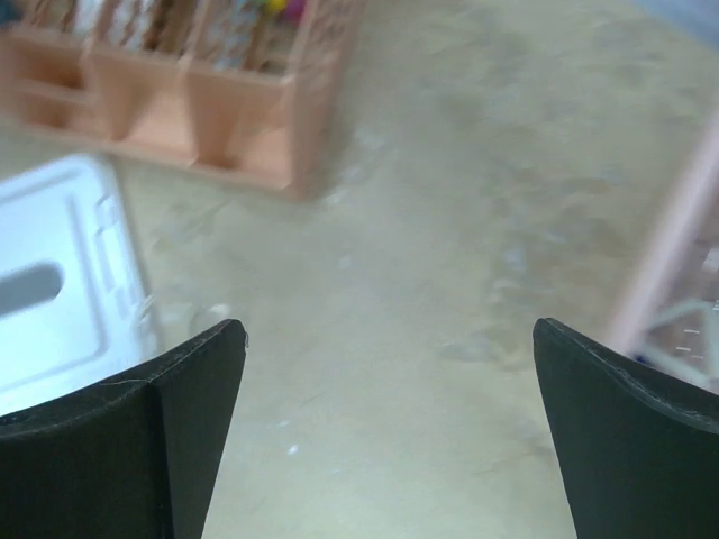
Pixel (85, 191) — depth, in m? 0.446 metres.
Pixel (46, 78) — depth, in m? 0.440 metres.
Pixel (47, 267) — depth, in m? 0.439 metres.
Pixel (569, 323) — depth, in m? 0.371 metres.
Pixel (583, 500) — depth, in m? 0.107 metres.
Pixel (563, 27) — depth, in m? 0.407 metres.
